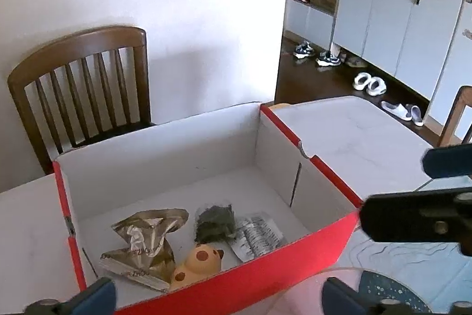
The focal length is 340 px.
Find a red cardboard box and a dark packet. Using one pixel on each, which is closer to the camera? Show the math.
Red cardboard box: at (223, 307), depth ≈ 32.2 cm
Dark packet: at (215, 221), depth ≈ 40.1 cm
Depths: 32.2 < 40.1
Closer to the camera: red cardboard box
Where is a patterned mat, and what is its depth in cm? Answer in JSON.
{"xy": [405, 283], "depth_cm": 38.0}
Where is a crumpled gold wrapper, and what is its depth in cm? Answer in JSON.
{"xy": [144, 244], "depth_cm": 36.6}
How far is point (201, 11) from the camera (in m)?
1.065
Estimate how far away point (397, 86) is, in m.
2.250
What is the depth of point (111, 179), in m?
0.414
